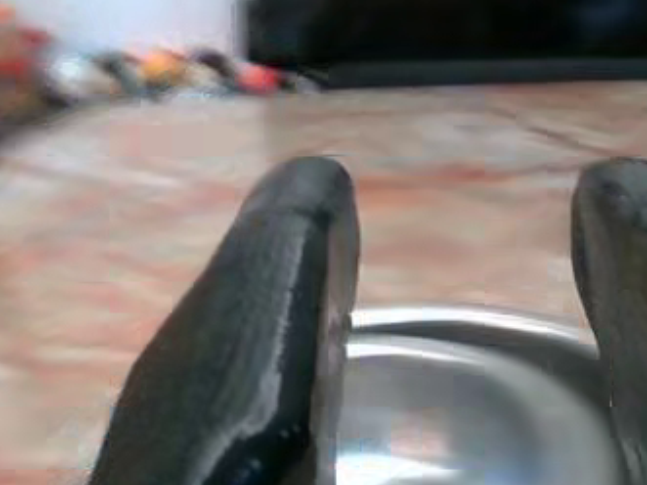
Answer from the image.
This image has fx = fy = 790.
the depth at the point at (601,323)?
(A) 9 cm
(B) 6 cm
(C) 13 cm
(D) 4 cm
(A)

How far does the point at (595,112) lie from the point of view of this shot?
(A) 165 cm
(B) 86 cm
(B)

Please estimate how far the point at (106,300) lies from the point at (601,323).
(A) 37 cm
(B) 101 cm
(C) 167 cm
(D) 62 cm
(A)

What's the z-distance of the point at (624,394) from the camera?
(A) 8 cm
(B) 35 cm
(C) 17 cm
(A)

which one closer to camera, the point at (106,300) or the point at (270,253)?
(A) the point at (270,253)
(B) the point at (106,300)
(A)

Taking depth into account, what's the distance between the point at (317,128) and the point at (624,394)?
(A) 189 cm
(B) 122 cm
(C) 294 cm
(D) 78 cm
(D)

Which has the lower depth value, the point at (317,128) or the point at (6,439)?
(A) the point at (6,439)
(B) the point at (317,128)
(A)

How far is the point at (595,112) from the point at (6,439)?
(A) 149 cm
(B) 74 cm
(B)

